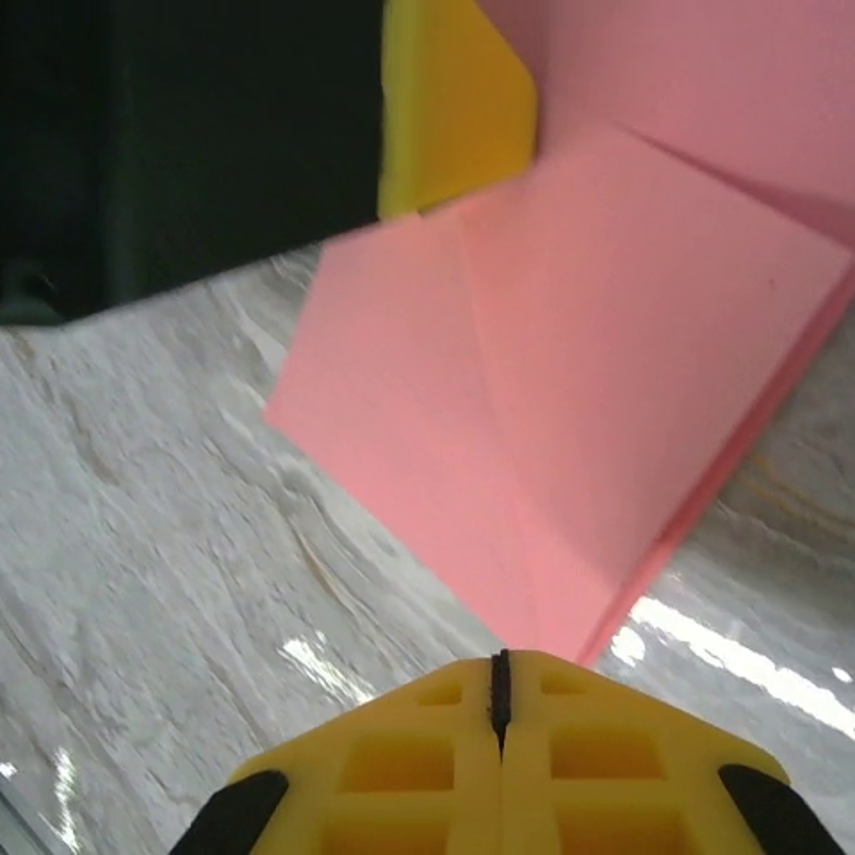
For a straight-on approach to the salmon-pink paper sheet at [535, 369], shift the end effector 0.3 inches right and 1.1 inches up.
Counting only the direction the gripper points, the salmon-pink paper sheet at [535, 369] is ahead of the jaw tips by 2.0 inches.
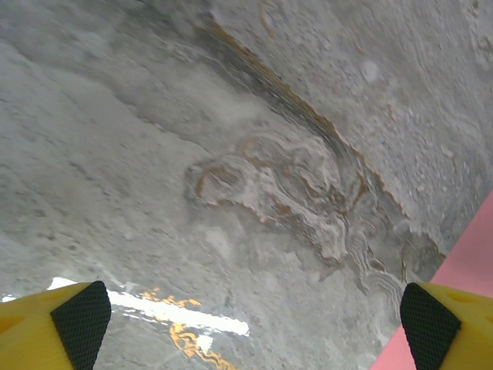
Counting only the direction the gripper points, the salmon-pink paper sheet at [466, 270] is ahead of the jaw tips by 4.4 inches.
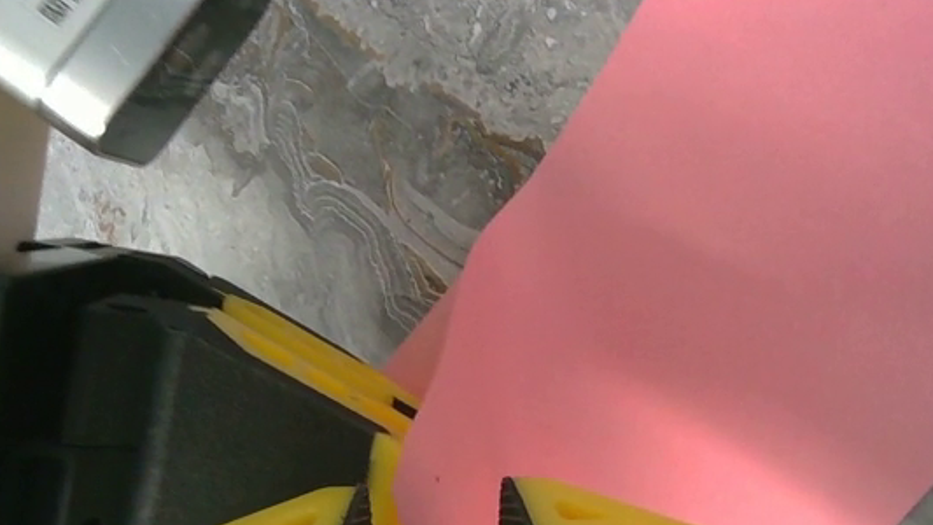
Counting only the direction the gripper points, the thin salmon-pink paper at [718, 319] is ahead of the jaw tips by 1.8 inches.
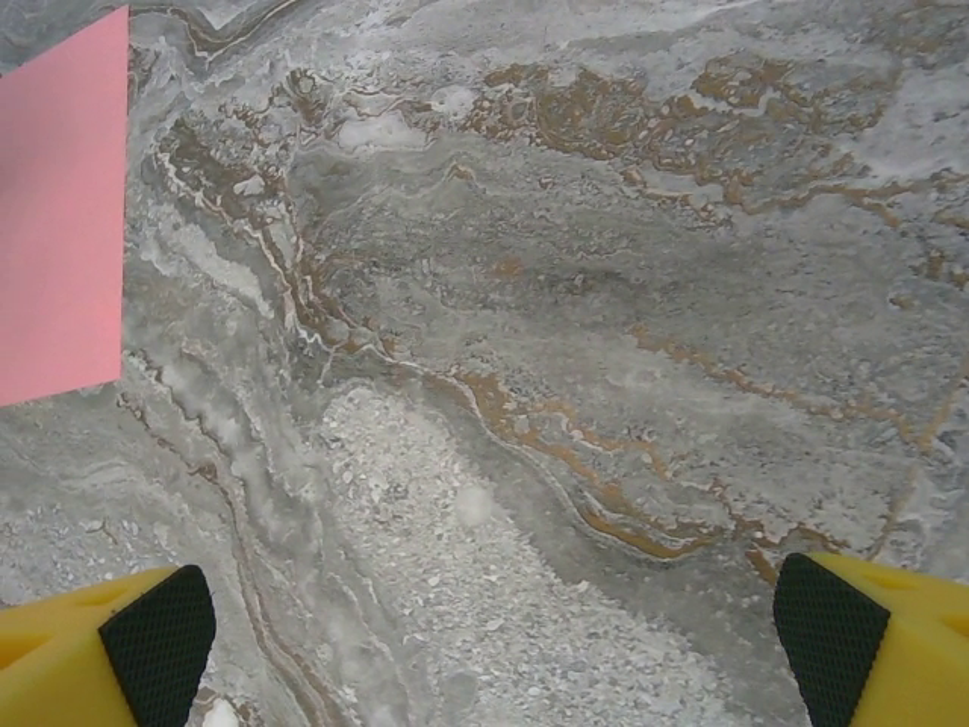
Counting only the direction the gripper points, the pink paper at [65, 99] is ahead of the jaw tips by 10.4 inches.
